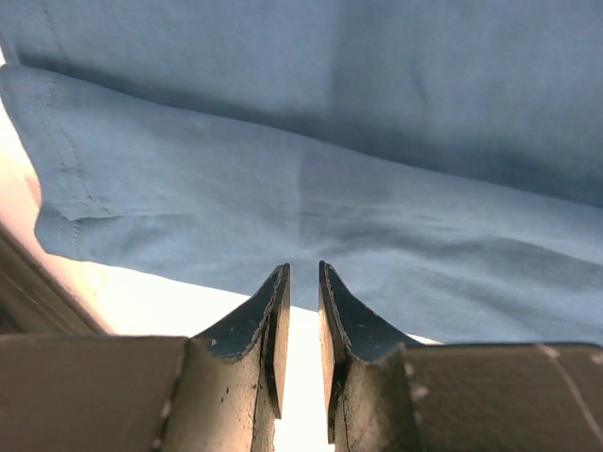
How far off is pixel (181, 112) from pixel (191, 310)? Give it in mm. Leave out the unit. 128
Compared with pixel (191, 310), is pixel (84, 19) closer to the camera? Yes.
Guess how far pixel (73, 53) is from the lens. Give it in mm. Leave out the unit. 133
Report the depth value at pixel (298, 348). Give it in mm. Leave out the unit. 226
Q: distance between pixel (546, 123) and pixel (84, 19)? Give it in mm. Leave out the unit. 163
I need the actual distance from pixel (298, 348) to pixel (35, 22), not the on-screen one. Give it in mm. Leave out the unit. 198
